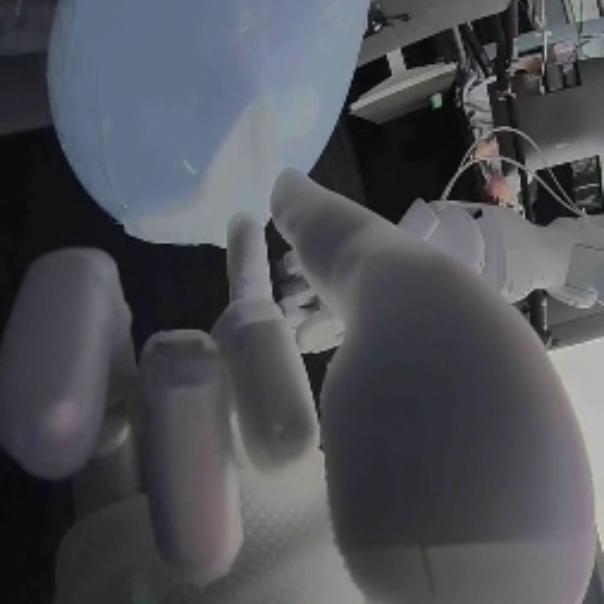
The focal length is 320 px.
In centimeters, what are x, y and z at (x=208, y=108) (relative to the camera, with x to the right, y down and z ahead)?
(-4.0, -6.6, 12.5)

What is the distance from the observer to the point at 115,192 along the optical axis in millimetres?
142

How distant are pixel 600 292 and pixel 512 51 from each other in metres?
0.494

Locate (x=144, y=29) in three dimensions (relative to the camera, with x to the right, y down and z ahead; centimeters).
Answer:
(-6.2, -8.4, 10.0)

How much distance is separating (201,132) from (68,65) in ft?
0.221

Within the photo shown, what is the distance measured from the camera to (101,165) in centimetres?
13.2

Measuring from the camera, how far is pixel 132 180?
0.138 m

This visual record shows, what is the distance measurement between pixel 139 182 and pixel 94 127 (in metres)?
0.030

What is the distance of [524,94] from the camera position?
1.075 metres

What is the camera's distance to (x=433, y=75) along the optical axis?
126.1cm

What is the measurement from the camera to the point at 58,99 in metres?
0.117

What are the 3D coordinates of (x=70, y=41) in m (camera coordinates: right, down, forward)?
(-0.098, -0.087, 0.098)

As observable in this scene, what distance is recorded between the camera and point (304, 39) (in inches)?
4.95

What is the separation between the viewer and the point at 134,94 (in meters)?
0.113

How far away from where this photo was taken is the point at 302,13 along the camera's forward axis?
118mm
